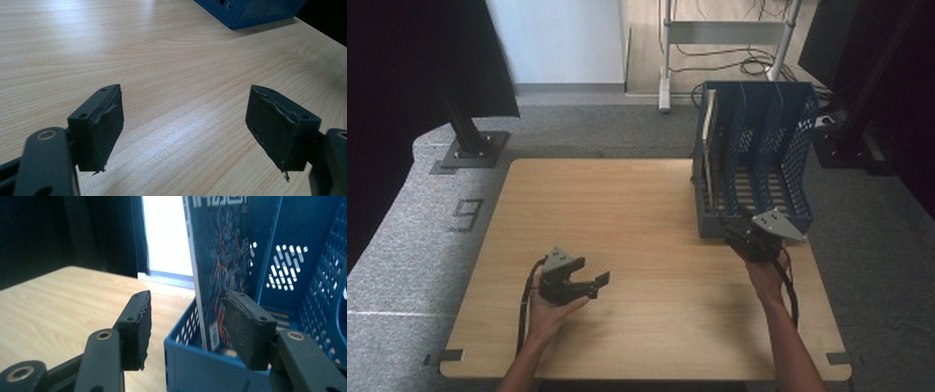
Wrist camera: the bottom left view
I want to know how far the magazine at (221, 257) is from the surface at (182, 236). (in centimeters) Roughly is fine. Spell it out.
one hundred sixty-one centimetres
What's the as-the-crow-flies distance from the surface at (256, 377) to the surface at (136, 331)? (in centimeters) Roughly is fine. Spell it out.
thirteen centimetres
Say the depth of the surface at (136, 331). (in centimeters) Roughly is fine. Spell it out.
seven centimetres
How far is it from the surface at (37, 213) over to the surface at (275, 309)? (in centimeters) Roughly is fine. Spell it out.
one hundred forty-two centimetres
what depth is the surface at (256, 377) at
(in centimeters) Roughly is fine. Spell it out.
fifteen centimetres
